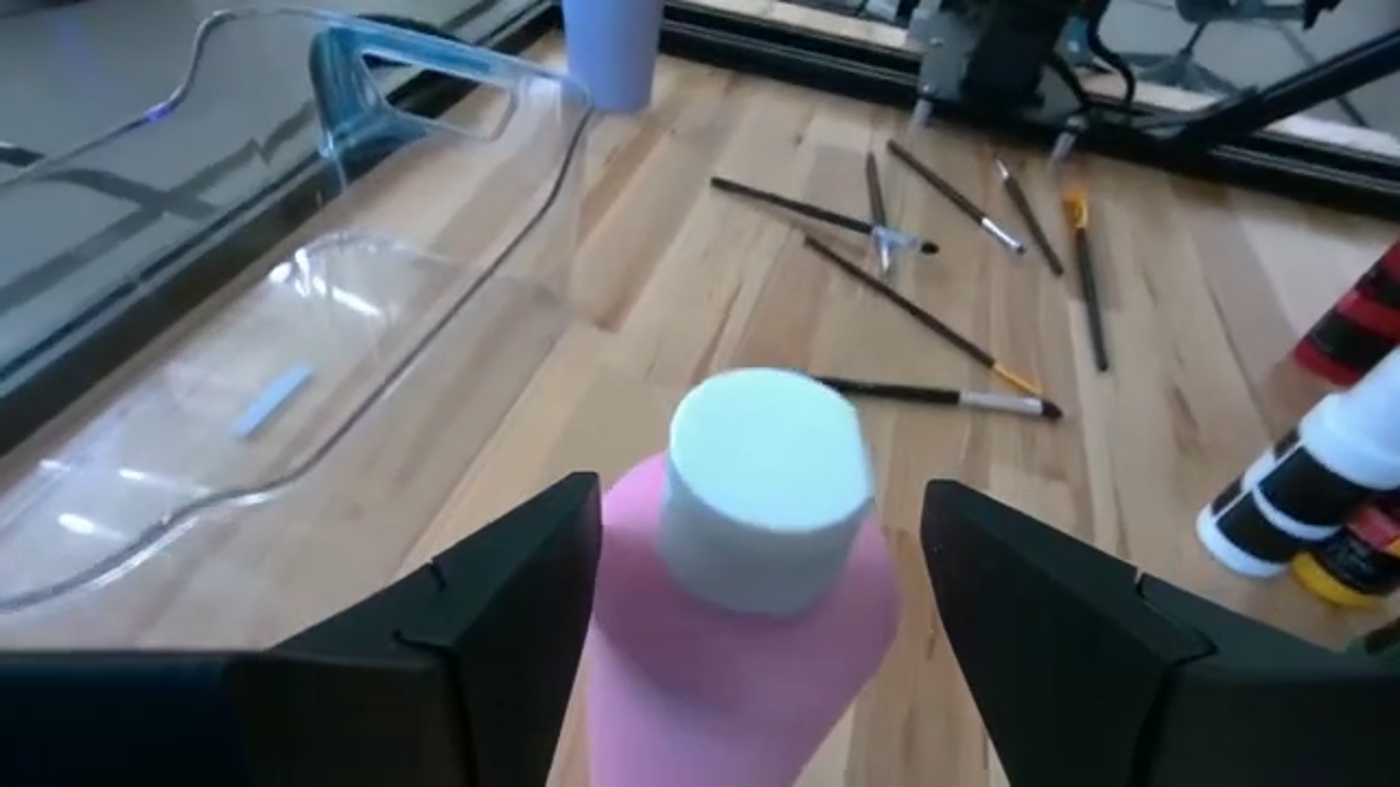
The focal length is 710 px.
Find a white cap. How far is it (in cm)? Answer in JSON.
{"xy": [766, 506], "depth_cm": 8.4}
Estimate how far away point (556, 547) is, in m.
0.083
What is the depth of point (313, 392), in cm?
29.5
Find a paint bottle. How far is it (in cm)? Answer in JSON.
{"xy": [1328, 466], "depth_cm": 24.2}
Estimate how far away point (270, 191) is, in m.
0.362
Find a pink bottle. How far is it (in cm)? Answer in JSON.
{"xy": [747, 602], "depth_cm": 9.6}
